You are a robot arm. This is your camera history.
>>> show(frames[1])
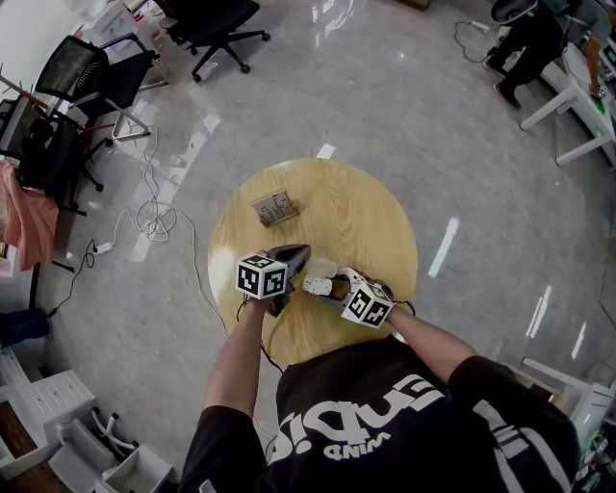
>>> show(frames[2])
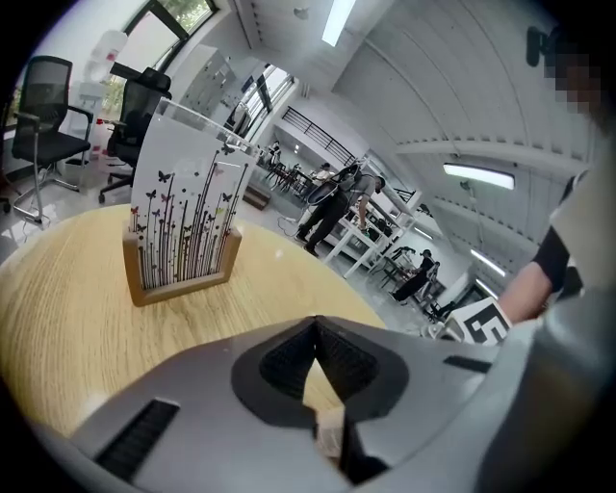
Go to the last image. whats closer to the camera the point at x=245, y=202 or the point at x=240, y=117 point at x=245, y=202
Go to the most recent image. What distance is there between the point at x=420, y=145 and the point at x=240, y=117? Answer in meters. 4.34
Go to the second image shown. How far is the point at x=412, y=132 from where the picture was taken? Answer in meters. 1.98
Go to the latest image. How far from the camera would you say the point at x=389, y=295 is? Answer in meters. 3.20
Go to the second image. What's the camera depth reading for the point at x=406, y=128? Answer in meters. 2.00
